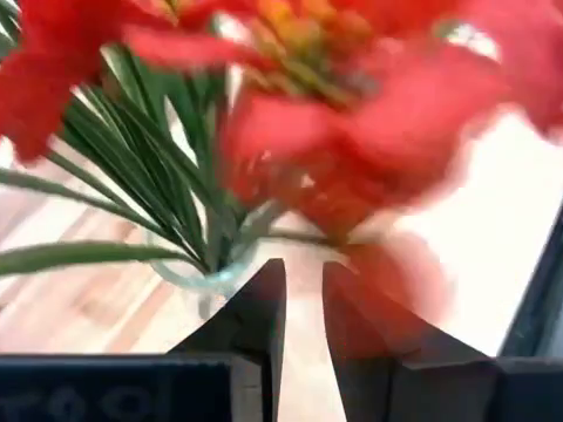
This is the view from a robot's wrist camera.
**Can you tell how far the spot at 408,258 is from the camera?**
29.5 cm

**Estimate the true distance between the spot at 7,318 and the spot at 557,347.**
38.7 cm

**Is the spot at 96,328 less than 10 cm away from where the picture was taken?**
No

